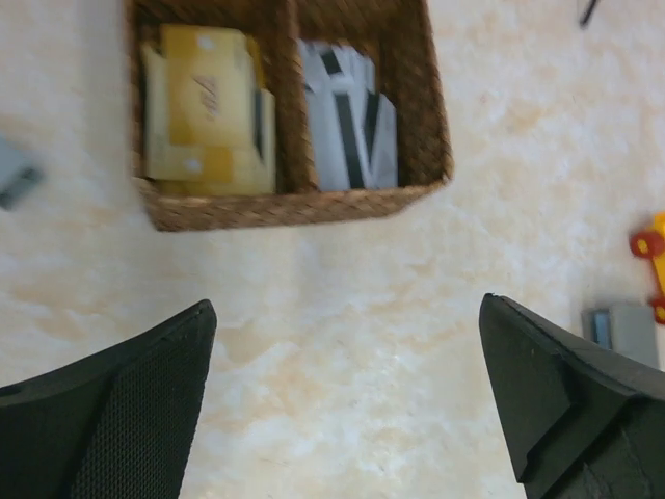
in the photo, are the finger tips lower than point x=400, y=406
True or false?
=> False
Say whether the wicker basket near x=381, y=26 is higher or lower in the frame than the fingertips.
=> Higher
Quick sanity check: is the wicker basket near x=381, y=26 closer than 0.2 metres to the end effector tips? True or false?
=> False
